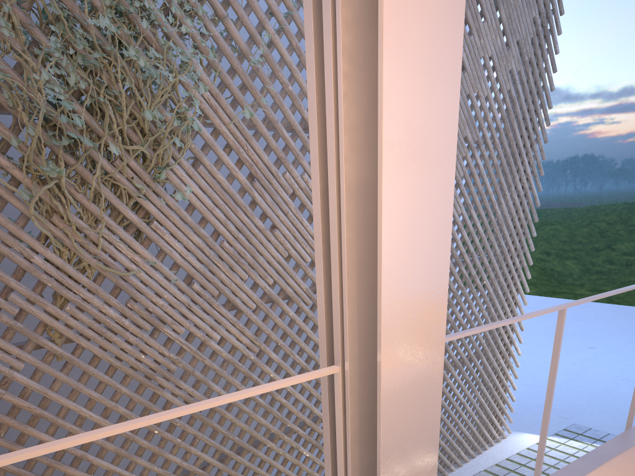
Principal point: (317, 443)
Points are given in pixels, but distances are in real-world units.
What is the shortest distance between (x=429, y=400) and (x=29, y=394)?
169cm

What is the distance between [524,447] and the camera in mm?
4740

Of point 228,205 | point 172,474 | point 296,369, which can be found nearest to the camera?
point 228,205

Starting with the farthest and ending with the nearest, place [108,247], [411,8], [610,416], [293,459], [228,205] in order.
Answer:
1. [610,416]
2. [293,459]
3. [228,205]
4. [108,247]
5. [411,8]

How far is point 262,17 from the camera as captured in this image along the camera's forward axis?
211cm

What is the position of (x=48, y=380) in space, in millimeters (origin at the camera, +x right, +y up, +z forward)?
(-1719, 398, 3262)

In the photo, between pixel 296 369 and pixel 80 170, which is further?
pixel 296 369

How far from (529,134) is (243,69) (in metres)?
2.59

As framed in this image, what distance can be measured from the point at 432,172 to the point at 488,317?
3.59m

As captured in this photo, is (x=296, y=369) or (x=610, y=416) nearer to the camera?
(x=296, y=369)

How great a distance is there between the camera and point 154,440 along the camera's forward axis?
12.6ft

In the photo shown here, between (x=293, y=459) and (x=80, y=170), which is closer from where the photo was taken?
(x=80, y=170)

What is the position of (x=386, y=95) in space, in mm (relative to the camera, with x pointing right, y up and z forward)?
(87, 440, 645)

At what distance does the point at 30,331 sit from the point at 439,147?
5.42ft

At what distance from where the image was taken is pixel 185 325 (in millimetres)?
2263

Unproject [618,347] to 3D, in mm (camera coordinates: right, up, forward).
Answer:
(4480, 1424, 7592)

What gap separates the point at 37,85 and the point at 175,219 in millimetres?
609

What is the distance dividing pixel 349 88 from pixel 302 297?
2.01 m

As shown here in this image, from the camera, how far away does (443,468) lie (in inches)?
168

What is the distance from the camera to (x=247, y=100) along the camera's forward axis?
3.47m

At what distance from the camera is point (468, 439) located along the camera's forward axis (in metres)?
4.44

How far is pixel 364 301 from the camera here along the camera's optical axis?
2.74 ft

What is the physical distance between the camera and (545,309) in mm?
1222
